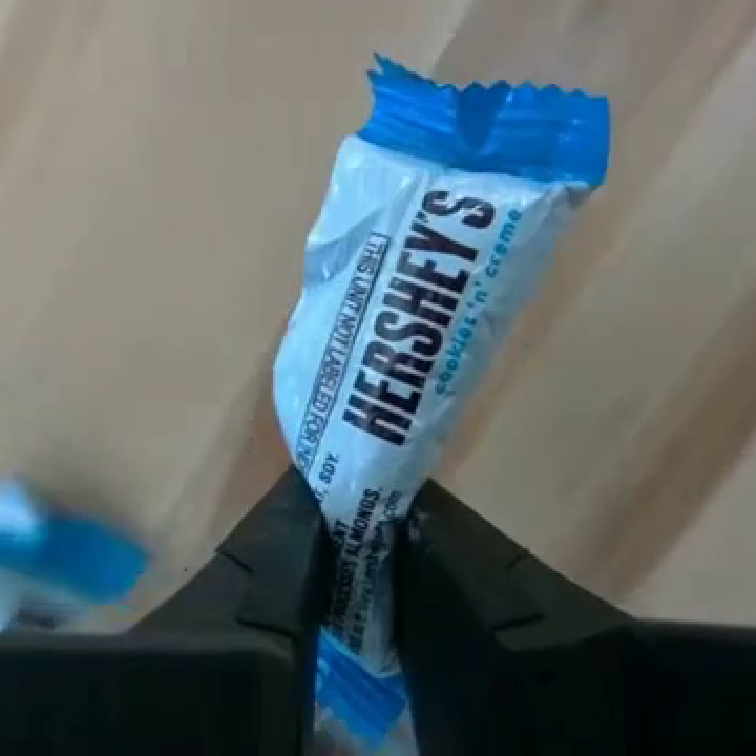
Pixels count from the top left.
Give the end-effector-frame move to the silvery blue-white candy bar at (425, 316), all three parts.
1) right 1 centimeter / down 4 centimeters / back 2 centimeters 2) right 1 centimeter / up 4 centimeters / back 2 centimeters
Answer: 2
